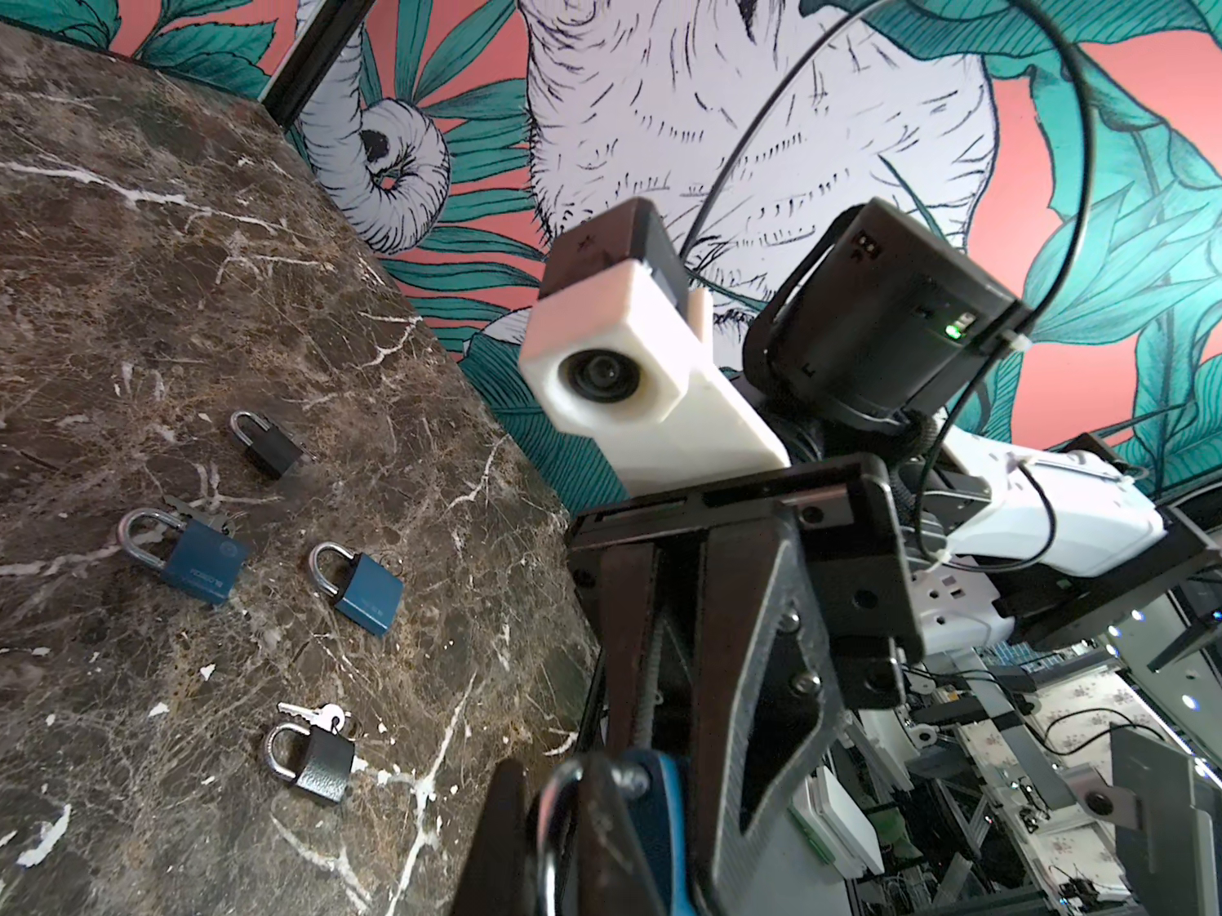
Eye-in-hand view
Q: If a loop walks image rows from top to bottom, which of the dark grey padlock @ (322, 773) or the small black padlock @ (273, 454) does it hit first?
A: The small black padlock.
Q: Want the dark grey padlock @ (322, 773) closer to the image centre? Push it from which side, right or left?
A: Left.
